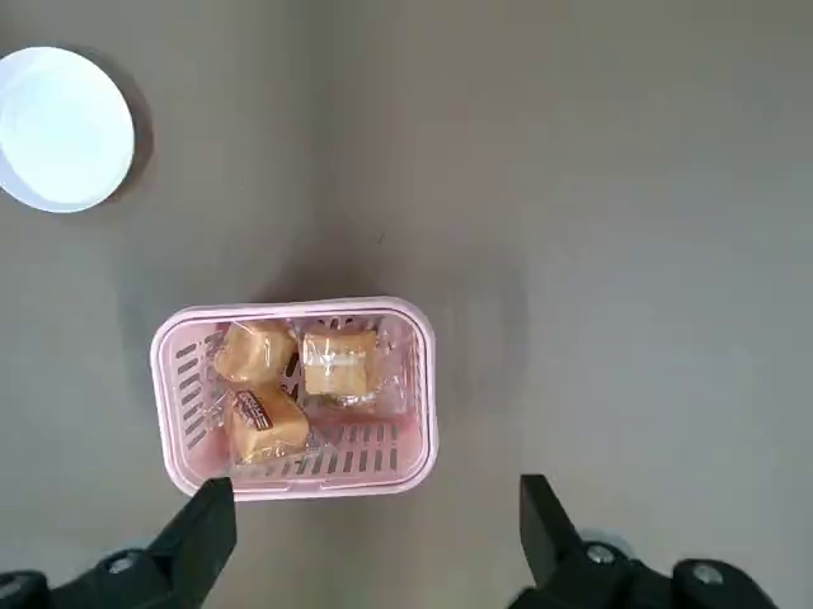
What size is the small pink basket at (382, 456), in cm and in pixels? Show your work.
Actual size ≈ 27.4 cm
Opposite edges: (158, 406), (434, 393)
Size in pixels = √((434 - 158)² + (406 - 393)²) = 276 px
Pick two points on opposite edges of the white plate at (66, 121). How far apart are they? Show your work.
Actual size ≈ 18.1 cm
Opposite edges: (67, 51), (67, 212)
Size in pixels = 212 - 51 = 161 px
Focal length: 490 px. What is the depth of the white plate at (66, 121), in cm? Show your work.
Depth = focal length · actual size / size in pixels = 490 · 18.1 / 161 = 55.1 cm
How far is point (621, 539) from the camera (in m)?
0.674
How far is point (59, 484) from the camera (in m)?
0.655
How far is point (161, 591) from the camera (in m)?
0.088
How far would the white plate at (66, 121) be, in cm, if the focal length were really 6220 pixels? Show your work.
Depth = focal length · actual size / size in pixels = 6220 · 18.1 / 161 = 699.3 cm
